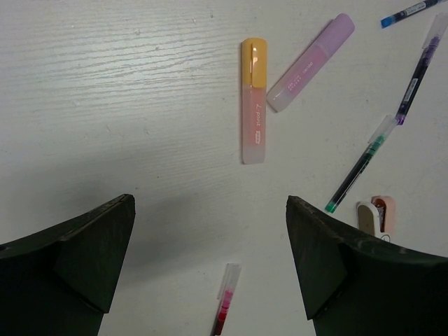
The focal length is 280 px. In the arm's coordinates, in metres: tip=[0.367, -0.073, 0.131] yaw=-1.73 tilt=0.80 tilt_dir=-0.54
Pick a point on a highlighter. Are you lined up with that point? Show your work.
Highlighter: at (254, 48)
Going straight down, the gripper lands at: (169, 170)
Error right in the image ≈ 0.075 m
Error up in the image ≈ 0.110 m
Image right, in the arm's axes = (cos(yaw), sin(yaw)) = (cos(-1.73), sin(-1.73)) = (-0.159, -0.987)
Image up, in the arm's axes = (-sin(yaw), cos(yaw)) = (0.987, -0.159)
Move = error right × image right + error up × image up = 0.075 × (-0.159, -0.987) + 0.110 × (0.987, -0.159) = (0.097, -0.092) m
Goal = tip + move = (0.367, -0.073) + (0.097, -0.092) = (0.464, -0.165) m
Length of the move = √(0.097² + (-0.092)²) = 0.134 m
Lined up (within 0.02 m)? 0.134 ≥ 0.02, so no
